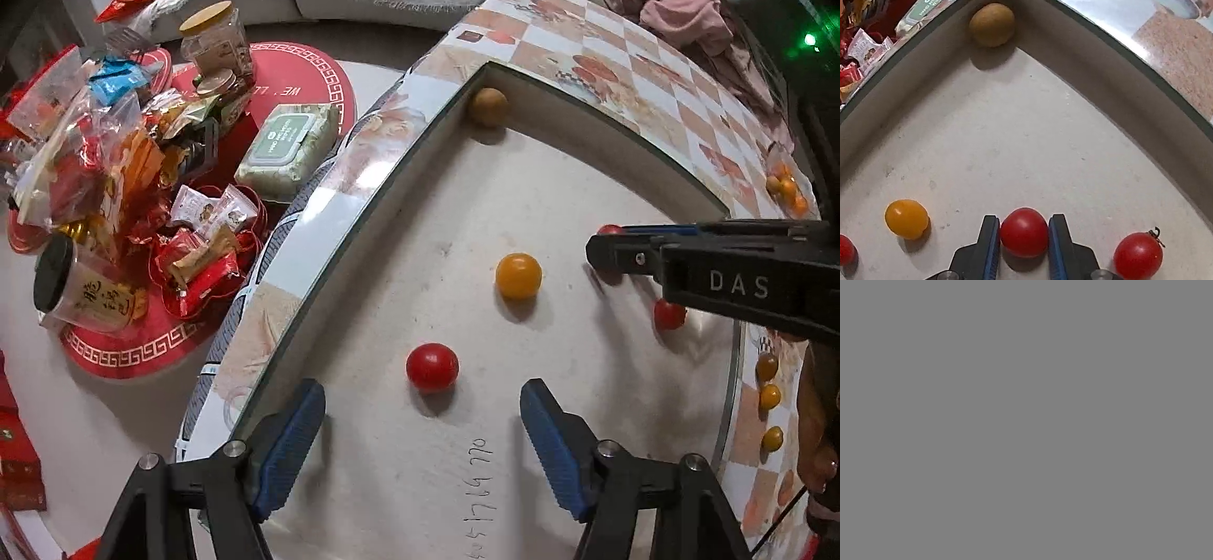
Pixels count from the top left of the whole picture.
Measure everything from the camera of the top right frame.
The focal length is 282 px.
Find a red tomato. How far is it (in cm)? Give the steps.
Location: (1023, 231)
Endpoints: (1024, 207), (1024, 259)
Size in pixels = 259 - 207 = 52 px
Actual size ≈ 2.2 cm
Depth = focal length * actual size / size in pixels = 282 * 2.2 / 52 = 11.9 cm
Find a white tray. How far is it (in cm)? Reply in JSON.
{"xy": [1121, 62], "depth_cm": 11.8}
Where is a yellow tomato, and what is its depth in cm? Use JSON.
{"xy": [907, 218], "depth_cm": 12.6}
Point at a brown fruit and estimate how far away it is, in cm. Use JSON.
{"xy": [991, 24], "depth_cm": 14.1}
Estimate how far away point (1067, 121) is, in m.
0.142
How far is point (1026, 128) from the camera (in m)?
0.145
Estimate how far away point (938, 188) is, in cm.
14.6
